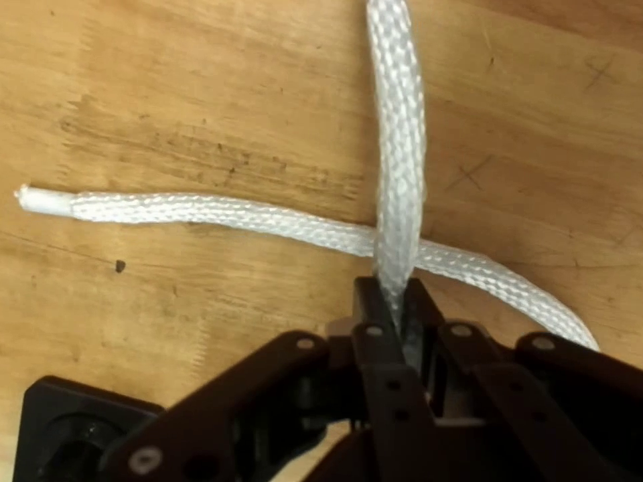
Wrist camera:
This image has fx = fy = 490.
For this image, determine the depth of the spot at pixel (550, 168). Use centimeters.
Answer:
Approximately 21.5 cm
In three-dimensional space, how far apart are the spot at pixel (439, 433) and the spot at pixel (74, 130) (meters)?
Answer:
Approximately 0.203 m
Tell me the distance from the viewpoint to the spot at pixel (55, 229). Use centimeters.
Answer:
Approximately 22.9 cm
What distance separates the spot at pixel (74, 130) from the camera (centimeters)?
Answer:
Approximately 21.7 cm
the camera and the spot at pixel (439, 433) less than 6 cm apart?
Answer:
Nope
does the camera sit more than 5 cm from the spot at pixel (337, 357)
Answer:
Yep
